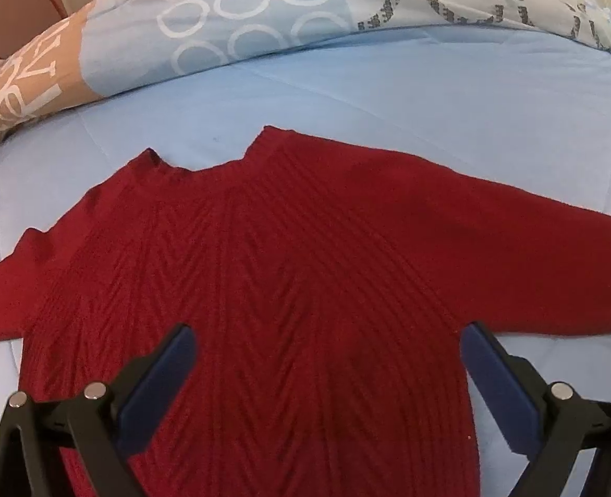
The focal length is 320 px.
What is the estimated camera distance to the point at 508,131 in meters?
0.287

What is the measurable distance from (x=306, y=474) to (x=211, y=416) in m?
0.073

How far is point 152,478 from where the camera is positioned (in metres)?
0.167

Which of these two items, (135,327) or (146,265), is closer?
(135,327)

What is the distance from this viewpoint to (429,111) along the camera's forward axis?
319mm

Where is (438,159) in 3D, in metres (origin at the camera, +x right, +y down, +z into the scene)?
(0.127, -0.084, 0.281)

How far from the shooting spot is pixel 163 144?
365 mm

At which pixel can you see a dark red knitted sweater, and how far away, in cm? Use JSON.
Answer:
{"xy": [273, 282], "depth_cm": 23.6}

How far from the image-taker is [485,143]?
284 mm

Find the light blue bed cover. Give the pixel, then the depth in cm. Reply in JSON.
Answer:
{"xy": [378, 94], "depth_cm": 34.7}

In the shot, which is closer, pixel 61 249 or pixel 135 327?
pixel 135 327

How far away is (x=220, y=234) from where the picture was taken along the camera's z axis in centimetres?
26.5

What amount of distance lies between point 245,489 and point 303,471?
0.041 metres

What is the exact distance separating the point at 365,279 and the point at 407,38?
415 millimetres

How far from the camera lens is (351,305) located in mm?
217

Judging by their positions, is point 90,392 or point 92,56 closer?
point 90,392

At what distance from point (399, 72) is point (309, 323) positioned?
0.345 meters

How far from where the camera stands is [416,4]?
0.363 m

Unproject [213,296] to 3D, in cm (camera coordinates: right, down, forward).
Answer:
(-7.0, 3.7, 23.7)
